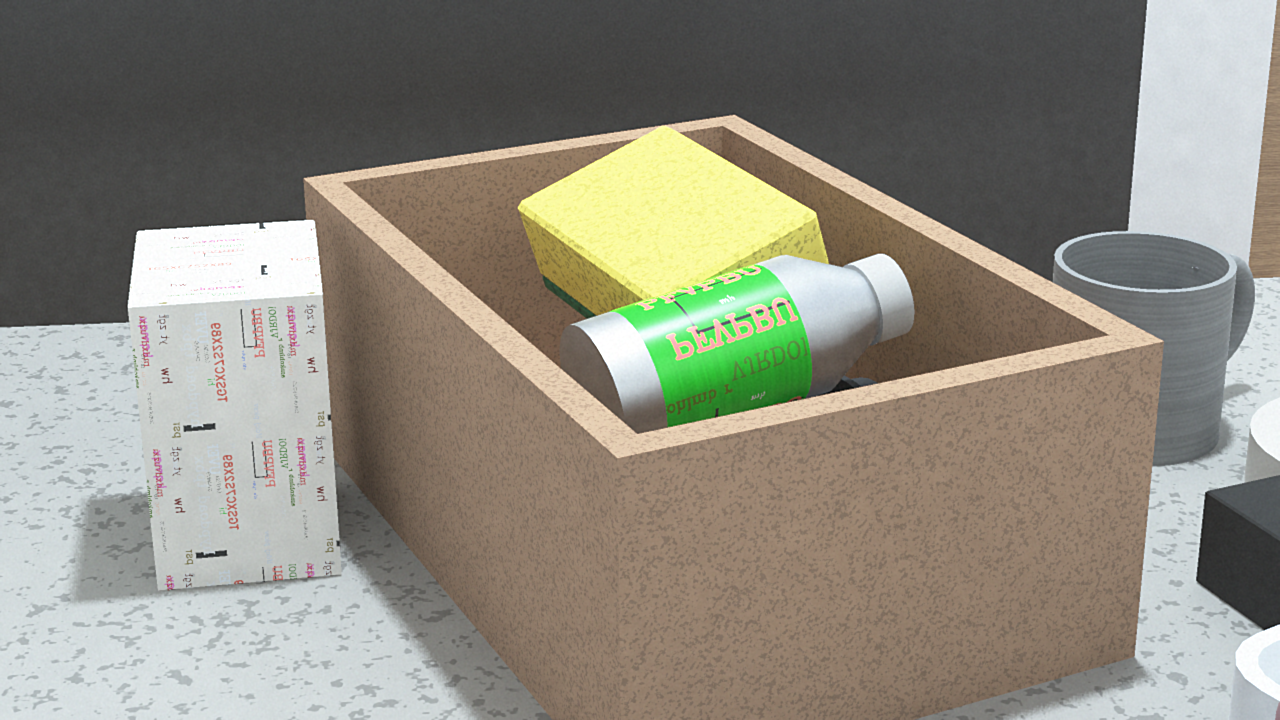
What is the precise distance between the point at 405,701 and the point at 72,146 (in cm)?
73.6

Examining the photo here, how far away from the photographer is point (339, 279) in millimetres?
862

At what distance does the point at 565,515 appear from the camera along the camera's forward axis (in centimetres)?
68.1

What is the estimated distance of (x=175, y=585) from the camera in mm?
809

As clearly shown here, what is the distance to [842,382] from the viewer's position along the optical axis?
2.596ft

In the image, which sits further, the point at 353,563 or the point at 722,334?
the point at 353,563

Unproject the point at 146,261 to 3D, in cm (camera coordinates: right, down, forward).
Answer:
(-18.4, -3.7, 80.6)

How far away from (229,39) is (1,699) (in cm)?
69.0

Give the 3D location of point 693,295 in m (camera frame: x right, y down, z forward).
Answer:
(0.018, -0.022, 0.728)

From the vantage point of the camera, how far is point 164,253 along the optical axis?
0.81 meters

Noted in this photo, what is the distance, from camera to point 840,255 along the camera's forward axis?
34.40 inches

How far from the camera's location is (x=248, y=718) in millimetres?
727

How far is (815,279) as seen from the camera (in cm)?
73.6

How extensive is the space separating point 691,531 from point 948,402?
0.09 m

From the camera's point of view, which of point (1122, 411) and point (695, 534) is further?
point (1122, 411)

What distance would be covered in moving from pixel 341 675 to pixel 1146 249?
0.41 meters

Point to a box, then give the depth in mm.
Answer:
(234, 404), 786 mm

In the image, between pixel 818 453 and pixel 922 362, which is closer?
pixel 818 453
